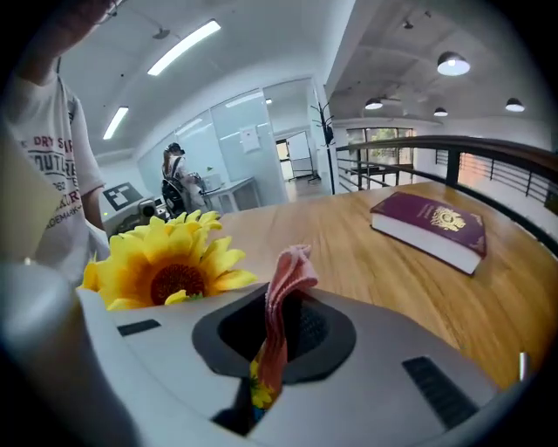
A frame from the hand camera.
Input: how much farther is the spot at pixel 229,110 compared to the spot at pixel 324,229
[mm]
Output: 1768 millimetres
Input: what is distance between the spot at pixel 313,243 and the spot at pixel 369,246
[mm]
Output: 112 millimetres
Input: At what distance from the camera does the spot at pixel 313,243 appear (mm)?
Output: 275 millimetres
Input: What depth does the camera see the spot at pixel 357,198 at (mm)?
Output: 413 millimetres
